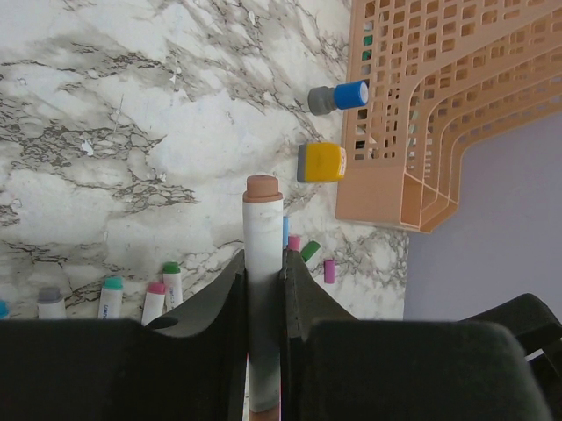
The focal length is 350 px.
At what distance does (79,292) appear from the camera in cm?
21.3

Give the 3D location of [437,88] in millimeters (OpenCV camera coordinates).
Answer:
(216, -178, 480)

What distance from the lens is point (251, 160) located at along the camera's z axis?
0.332 m

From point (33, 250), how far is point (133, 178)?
0.074 metres

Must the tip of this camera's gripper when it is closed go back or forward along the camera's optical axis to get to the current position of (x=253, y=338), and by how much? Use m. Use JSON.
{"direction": "back", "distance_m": 0.033}

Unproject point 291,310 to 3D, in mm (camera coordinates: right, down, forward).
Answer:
(2, 23, 82)

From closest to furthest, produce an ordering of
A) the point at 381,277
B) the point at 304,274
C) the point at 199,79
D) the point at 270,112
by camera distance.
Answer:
the point at 304,274 < the point at 199,79 < the point at 270,112 < the point at 381,277

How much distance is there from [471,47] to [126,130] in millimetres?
376

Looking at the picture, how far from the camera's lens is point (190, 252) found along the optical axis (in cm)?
27.9

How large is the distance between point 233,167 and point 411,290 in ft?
1.847

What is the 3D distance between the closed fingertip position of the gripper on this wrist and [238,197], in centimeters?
17.8

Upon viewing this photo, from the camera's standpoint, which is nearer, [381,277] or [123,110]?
[123,110]

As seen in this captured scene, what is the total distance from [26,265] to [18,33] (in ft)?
0.414

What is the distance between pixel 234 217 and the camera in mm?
317

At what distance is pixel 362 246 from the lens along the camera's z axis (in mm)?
536

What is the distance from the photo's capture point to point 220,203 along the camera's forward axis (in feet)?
0.995

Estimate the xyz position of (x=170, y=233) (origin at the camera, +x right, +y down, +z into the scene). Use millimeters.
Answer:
(-87, 14, 264)

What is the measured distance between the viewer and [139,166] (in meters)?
0.241

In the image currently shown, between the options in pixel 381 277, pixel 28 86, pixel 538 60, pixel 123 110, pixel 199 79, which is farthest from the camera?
pixel 381 277

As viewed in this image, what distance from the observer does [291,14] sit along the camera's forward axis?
37.2cm

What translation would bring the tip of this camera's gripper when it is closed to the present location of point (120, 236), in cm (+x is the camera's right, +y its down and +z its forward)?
(-10.4, -0.4, 8.3)

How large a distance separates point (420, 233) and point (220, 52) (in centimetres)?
58.3

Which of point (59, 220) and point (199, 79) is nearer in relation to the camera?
point (59, 220)

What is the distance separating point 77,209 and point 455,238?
2.215ft

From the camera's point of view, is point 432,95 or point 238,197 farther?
point 432,95

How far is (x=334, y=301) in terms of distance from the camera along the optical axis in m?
0.089

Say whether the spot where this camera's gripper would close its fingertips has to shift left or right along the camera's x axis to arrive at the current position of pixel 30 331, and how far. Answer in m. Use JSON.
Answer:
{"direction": "left", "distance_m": 0.018}
